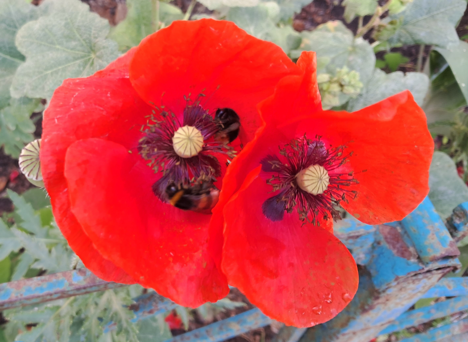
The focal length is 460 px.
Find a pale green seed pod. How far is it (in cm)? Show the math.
Position in the image: (32, 163)
Endpoints: (29, 142), (34, 185)
Apparent span = sqrt((34 - 29)**2 + (185 - 142)**2) = 43 px
Physical span ~ 1.5 cm
Distance from the camera = focal length * physical span / apparent span = 460 * 1.5 / 43 = 16.0 cm
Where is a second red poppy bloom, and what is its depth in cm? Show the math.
Position in the image: (312, 192)
Endpoints: (252, 303), (404, 91)
Apparent span = sqrt((404 - 252)**2 + (303 - 91)**2) = 261 px
Physical span ~ 8.3 cm
Distance from the camera = focal length * physical span / apparent span = 460 * 8.3 / 261 = 14.6 cm
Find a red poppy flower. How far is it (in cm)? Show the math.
Position in the image: (155, 152)
Endpoints: (104, 279), (214, 21)
Apparent span = sqrt((214 - 104)**2 + (279 - 21)**2) = 280 px
Physical span ~ 8.7 cm
Distance from the camera = focal length * physical span / apparent span = 460 * 8.7 / 280 = 14.3 cm
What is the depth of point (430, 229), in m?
0.17
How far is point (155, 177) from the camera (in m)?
0.16
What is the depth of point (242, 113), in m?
0.16
